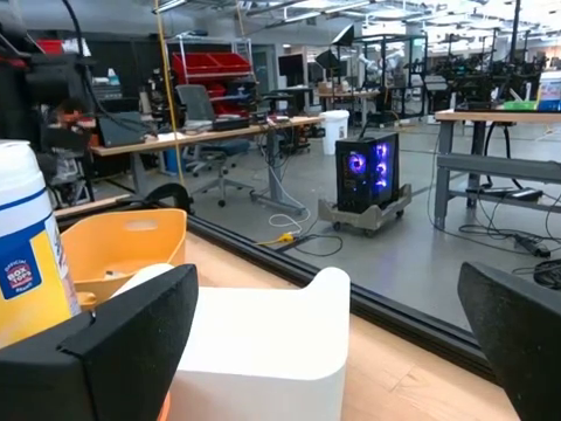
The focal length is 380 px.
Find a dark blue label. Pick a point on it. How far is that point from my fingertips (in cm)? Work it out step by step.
Where the fingertips would meet: at (326, 276), depth ≈ 10.9 cm
Dark blue label: at (16, 270), depth ≈ 16.7 cm
Ahead = object depth − fingertip depth = 16.7 − 10.9 = 5.8 cm
Right of the fingertips ≈ -13.2 cm
Down from the fingertips ≈ 0.8 cm
Straight-line distance = √(ahead² + right² + down²) = √(5.8² + (-13.2)² + 0.8²) = 14.4 cm
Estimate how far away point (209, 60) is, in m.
3.897
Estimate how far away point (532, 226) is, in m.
2.639
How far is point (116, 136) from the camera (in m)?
2.332
